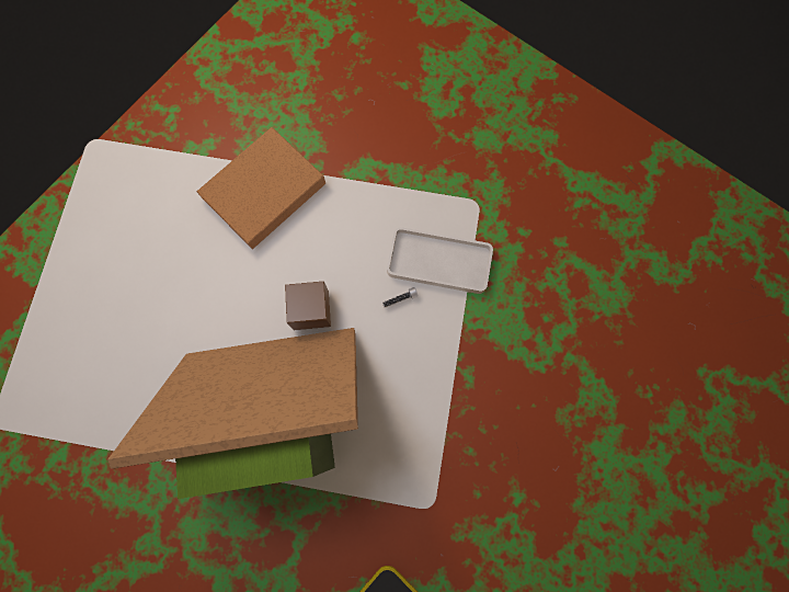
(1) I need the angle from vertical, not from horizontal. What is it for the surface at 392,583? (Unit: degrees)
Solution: 90°
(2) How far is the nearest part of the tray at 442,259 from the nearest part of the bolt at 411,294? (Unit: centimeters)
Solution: 0.7 centimetres
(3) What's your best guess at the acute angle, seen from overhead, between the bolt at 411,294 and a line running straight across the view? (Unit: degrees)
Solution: 23°
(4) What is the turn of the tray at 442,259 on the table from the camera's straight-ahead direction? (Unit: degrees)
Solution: 78°
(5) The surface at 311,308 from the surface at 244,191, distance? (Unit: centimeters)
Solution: 13.5 centimetres
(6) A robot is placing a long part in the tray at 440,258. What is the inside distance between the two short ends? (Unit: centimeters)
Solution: 8.8 centimetres
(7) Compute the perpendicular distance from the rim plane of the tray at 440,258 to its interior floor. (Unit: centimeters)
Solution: 0.8 centimetres
